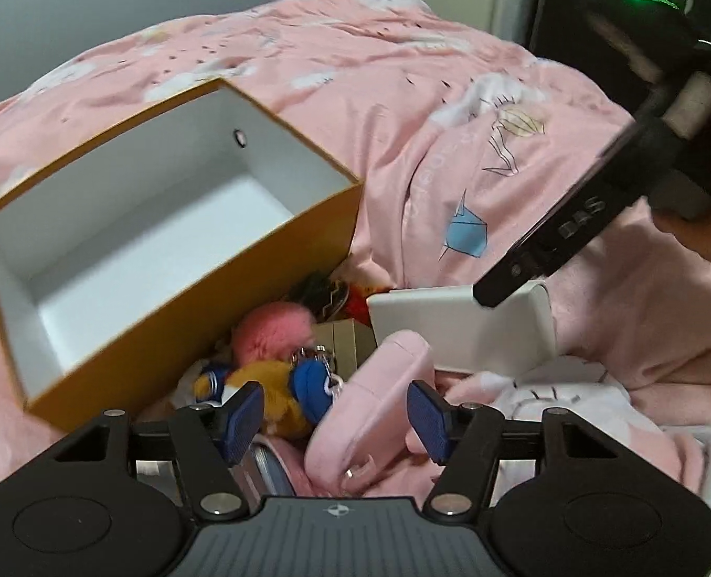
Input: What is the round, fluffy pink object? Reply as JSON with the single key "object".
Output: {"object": "pom-pom"}
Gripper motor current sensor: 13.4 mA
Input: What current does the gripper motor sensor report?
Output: 13.4 mA
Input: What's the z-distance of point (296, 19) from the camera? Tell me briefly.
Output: Estimated at 97.0 cm.
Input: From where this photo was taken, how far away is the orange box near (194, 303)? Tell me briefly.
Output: About 24.5 cm from the camera.
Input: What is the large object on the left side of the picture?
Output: It is an open, empty box.
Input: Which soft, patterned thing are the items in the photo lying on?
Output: They are lying on a pink patterned bed cover.
